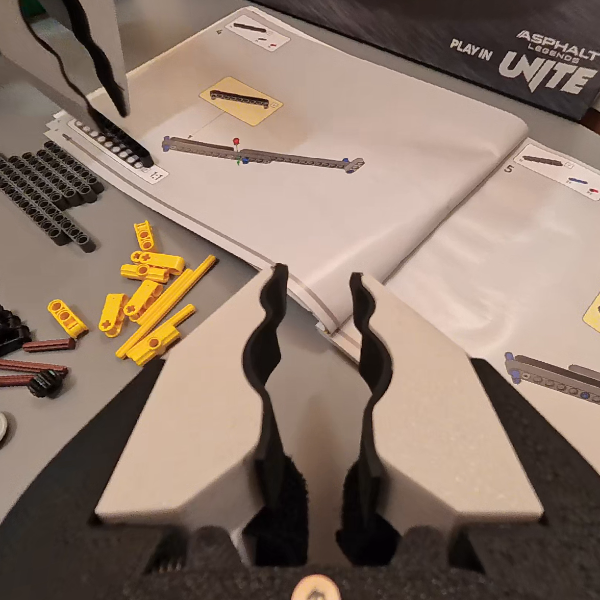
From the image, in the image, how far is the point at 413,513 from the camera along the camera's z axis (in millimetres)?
65

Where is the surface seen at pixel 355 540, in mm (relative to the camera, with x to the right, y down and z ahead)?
(23, 96, 158)

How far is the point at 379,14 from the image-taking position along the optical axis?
30.6 centimetres

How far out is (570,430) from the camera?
16.9cm

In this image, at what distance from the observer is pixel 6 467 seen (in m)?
0.18

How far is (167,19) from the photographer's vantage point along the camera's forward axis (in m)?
0.37

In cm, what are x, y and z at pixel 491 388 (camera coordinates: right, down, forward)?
(4.1, 1.9, 8.3)

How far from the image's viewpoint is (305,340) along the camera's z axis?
20.6 cm

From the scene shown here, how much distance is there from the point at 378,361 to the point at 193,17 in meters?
0.38

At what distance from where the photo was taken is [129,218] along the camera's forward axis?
0.837 feet

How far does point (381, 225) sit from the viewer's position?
218 mm

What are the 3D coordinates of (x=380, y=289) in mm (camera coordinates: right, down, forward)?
(25, -3, 121)

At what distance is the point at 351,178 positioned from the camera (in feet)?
0.80
